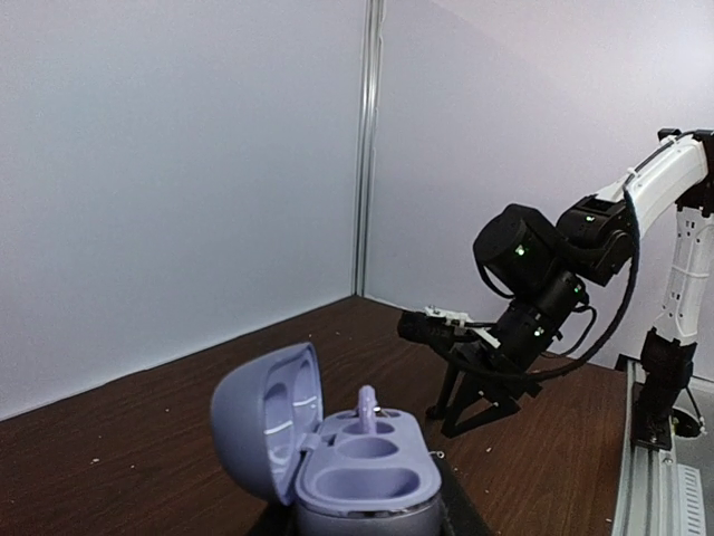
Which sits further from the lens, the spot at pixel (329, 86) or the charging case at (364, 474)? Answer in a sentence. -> Measured from the camera, the farther of the charging case at (364, 474) and the spot at pixel (329, 86) is the spot at pixel (329, 86).
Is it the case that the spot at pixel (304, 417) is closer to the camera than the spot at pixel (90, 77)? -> yes
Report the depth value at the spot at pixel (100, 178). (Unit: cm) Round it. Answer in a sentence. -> From where the picture was taken, the spot at pixel (100, 178) is about 47 cm away.
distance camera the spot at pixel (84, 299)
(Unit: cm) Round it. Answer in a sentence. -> In this image, the depth of the spot at pixel (84, 299) is roughly 48 cm.
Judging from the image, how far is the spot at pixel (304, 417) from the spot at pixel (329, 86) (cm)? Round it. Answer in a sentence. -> The direct distance between the spot at pixel (304, 417) and the spot at pixel (329, 86) works out to 89 cm.
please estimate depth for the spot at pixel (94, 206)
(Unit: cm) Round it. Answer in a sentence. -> In camera coordinates, the spot at pixel (94, 206) has a depth of 47 cm.
